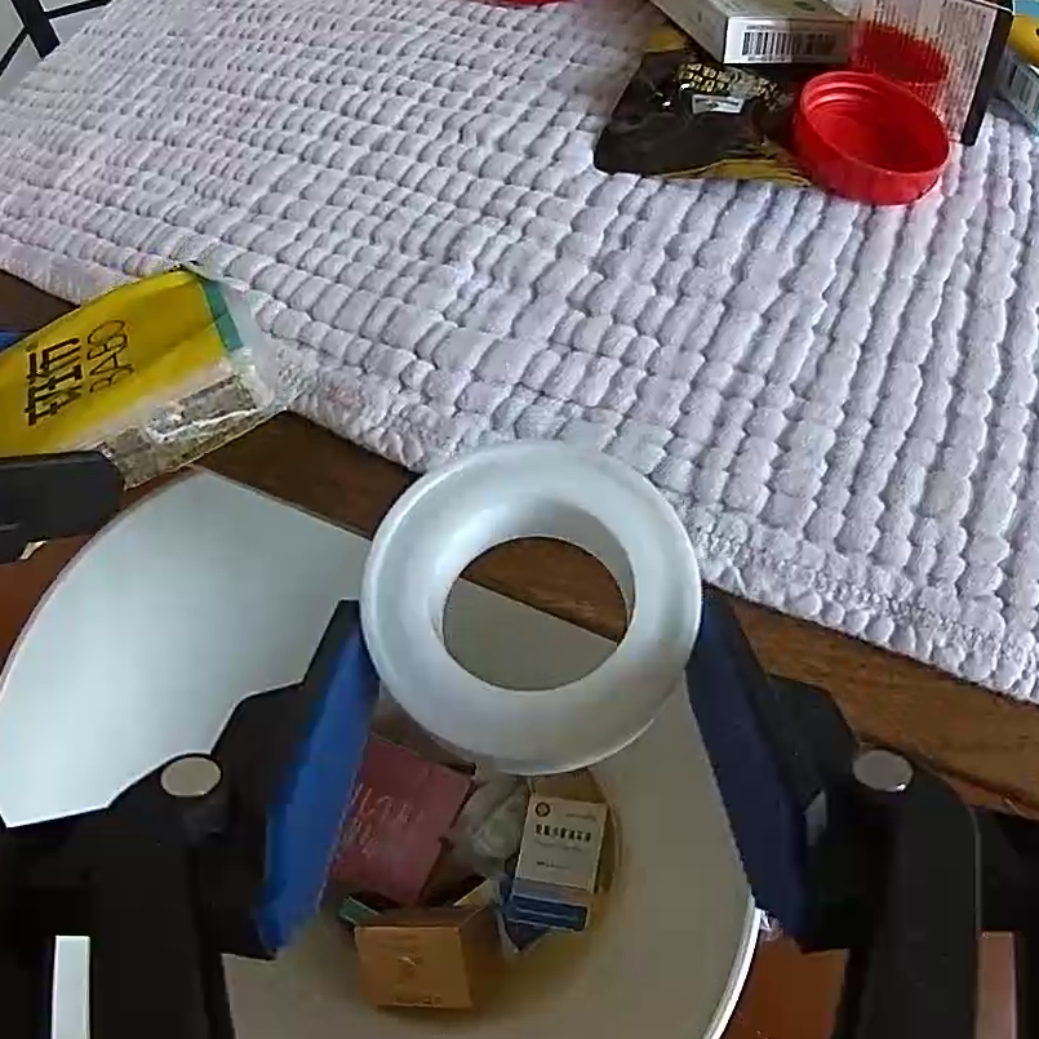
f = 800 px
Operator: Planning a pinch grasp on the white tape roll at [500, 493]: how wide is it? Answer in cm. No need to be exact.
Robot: Probably around 5 centimetres.
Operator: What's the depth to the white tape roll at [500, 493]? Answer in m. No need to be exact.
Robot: Close to 0.12 metres.
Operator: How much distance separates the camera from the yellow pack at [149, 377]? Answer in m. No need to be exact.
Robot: The yellow pack at [149, 377] sits about 0.14 metres away.
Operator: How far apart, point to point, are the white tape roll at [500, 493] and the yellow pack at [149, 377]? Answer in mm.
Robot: Around 73 millimetres, point to point.
